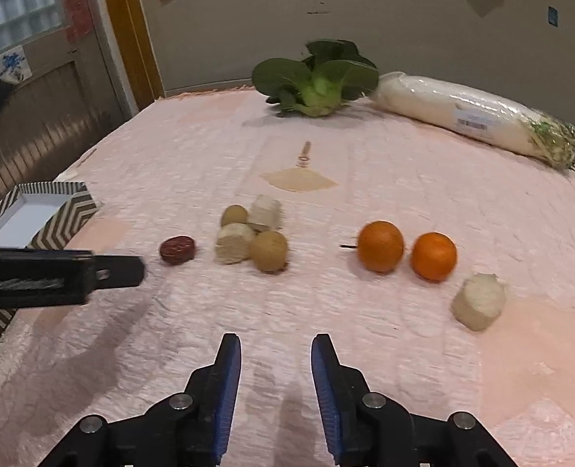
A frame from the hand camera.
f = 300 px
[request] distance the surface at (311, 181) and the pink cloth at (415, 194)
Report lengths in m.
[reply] 0.099
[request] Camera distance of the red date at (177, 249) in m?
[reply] 0.215
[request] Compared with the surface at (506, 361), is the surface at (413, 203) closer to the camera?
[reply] no
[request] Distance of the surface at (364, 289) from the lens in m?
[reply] 0.189
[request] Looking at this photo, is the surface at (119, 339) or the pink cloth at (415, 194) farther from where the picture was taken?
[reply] pink cloth at (415, 194)
